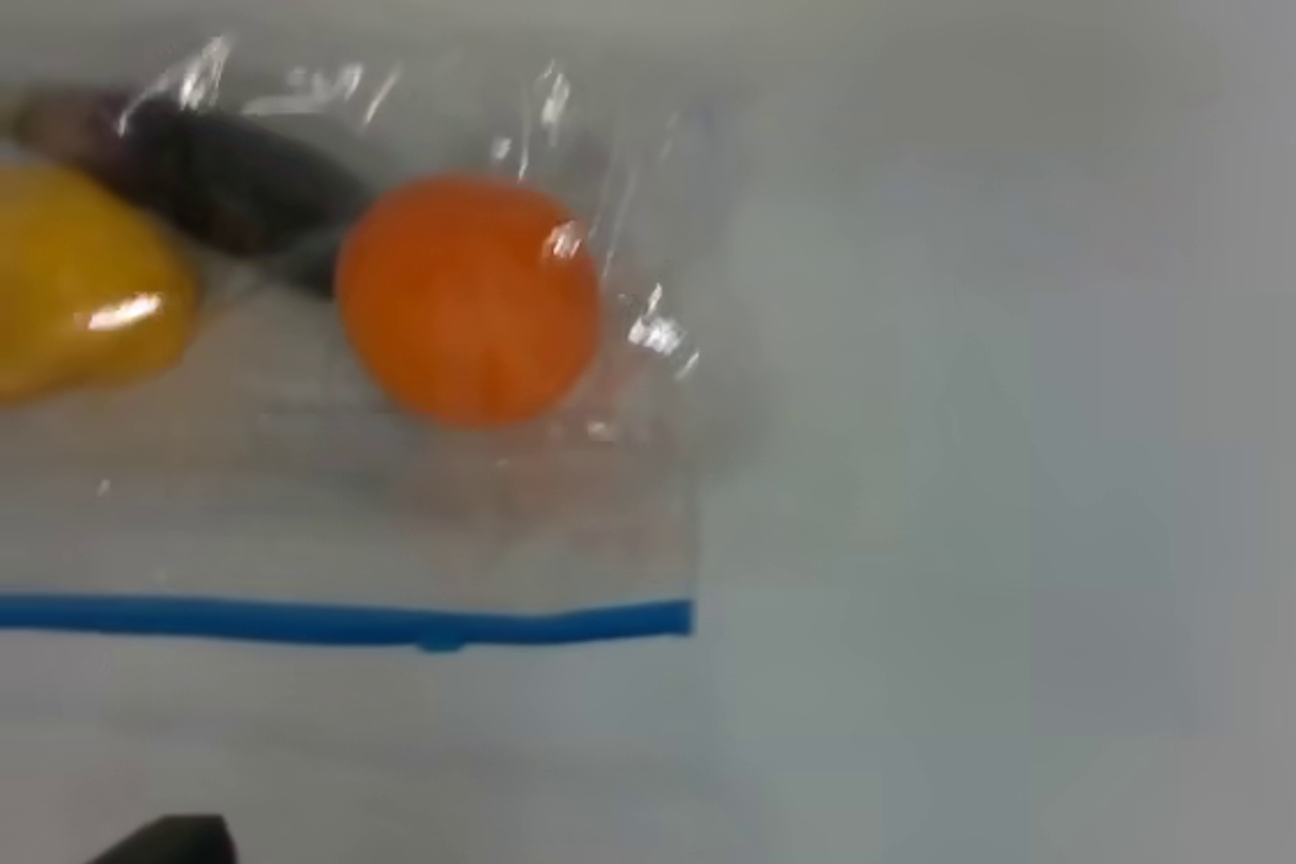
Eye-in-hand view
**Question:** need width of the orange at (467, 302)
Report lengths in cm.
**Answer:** 7.8 cm

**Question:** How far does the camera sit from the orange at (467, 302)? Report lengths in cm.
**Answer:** 40.7 cm

